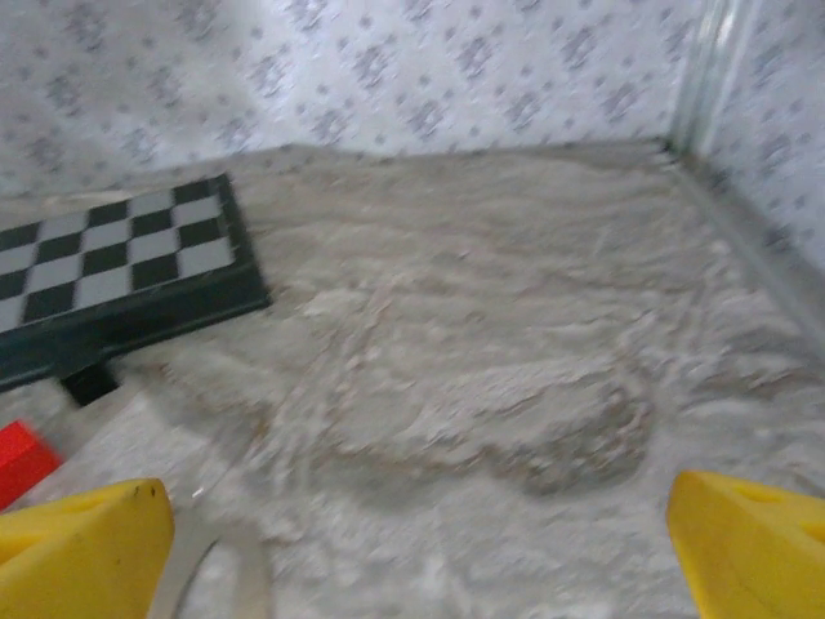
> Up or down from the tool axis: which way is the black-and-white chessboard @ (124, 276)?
down
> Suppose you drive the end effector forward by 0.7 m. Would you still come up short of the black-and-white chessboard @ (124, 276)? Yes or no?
no
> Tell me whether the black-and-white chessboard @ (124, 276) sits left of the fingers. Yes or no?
yes
